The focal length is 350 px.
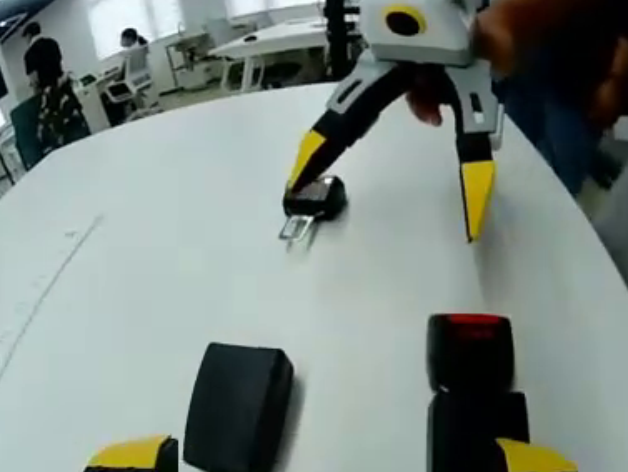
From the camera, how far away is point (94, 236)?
0.380 m

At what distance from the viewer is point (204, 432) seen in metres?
0.154

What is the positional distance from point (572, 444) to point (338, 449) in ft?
0.444

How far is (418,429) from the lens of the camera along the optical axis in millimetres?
163

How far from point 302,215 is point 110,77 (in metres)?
4.107

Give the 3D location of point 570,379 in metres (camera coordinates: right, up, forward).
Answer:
(0.159, -0.084, 0.162)

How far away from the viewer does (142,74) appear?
133.97 inches

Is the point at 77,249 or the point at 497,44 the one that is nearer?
the point at 497,44

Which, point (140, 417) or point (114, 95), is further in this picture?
point (114, 95)

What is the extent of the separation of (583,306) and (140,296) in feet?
1.179

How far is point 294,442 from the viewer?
16.8 cm

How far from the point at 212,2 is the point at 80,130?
219.9cm

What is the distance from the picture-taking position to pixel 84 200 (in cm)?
47.4

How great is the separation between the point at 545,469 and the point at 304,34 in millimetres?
1989

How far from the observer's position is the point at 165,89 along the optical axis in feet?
13.101

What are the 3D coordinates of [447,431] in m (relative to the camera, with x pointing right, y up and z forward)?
(0.061, -0.088, 0.136)

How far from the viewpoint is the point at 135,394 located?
203mm

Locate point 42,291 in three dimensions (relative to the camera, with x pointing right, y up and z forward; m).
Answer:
(-0.315, -0.052, 0.316)

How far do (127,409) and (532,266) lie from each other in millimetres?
318

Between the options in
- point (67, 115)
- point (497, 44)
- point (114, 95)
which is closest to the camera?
point (497, 44)

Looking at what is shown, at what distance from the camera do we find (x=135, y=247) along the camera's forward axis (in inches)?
13.35

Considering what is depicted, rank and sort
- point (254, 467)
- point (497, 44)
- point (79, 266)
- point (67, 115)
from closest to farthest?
point (254, 467), point (497, 44), point (79, 266), point (67, 115)

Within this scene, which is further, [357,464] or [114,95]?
[114,95]
